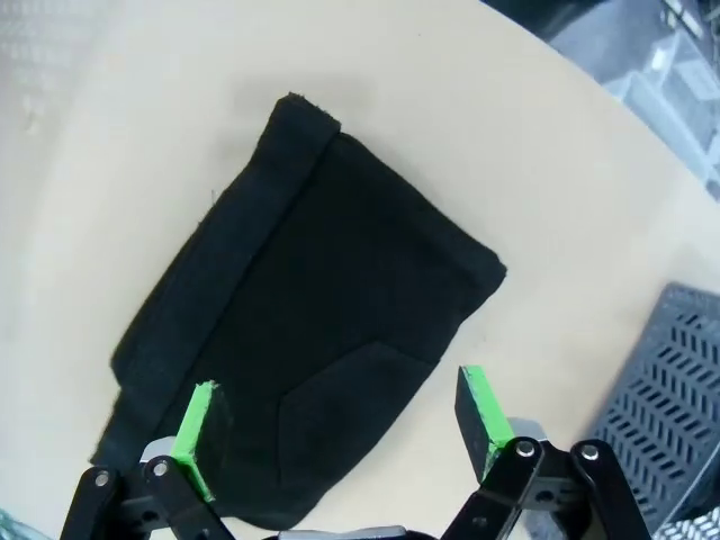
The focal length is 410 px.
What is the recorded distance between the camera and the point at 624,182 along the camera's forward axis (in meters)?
0.258

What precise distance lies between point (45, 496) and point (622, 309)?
0.553 m

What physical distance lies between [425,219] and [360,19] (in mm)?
135

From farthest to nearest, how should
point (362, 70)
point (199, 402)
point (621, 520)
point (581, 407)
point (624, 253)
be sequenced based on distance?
point (581, 407), point (624, 253), point (362, 70), point (199, 402), point (621, 520)

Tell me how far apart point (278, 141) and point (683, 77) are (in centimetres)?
183.0

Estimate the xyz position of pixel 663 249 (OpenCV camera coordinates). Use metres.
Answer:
(0.254, -0.026, 0.275)

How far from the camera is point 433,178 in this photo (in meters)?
0.243

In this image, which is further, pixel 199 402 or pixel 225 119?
pixel 225 119

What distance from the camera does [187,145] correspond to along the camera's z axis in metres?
0.221

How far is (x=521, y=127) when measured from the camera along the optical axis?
0.240 m

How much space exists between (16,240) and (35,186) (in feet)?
0.143

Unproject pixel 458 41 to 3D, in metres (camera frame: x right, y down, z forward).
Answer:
(0.063, -0.151, 0.223)

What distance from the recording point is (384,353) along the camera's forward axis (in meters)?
0.221

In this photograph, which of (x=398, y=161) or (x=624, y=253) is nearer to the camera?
(x=398, y=161)

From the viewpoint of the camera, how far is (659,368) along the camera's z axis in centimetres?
26.0

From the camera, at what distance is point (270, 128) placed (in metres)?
0.174

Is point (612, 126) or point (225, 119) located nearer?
point (225, 119)

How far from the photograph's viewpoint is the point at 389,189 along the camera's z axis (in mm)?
184

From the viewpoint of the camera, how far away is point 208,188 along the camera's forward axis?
0.752 feet

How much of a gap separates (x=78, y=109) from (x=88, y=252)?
96mm

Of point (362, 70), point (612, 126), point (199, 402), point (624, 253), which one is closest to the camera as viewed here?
point (199, 402)

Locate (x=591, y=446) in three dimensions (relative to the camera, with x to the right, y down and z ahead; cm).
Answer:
(6.0, 4.3, 8.8)
